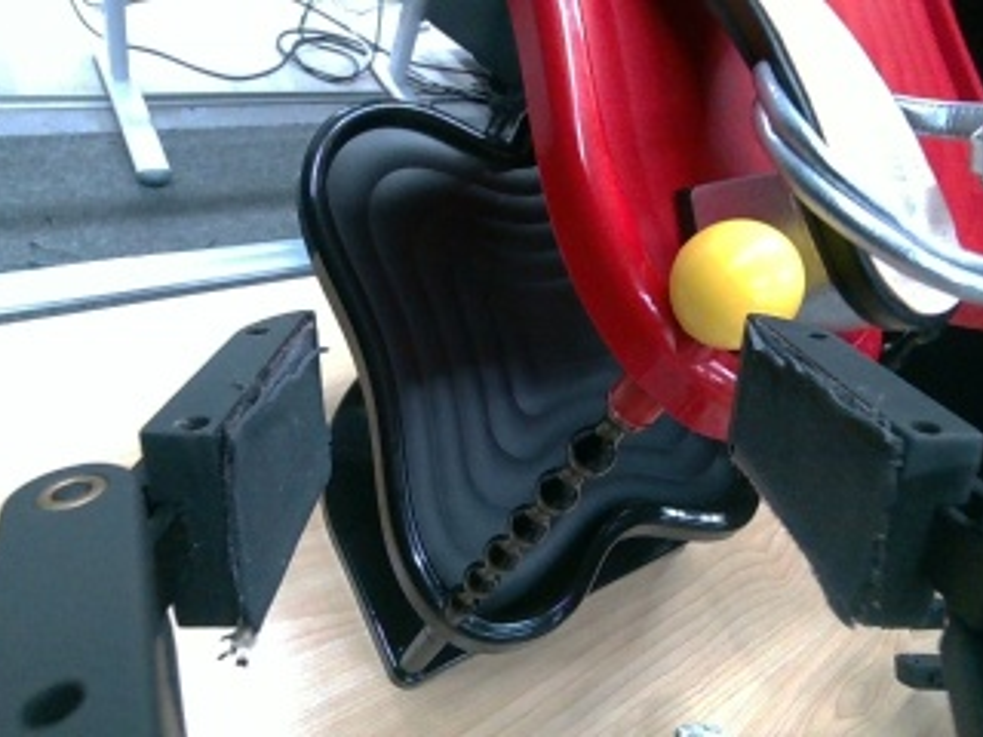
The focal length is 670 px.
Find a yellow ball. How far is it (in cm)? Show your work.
Position in the image: (738, 268)
Opposite edges: (677, 313), (794, 245)
Span in pixels = sqrt((794 - 677)^2 + (313 - 245)^2) = 135 px
Physical span: about 3.0 cm
Depth = focal length * physical span / span in pixels = 670 * 3.0 / 135 = 14.9 cm
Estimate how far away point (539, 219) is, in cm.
43.0
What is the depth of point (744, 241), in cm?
15.5
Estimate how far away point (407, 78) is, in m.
2.01
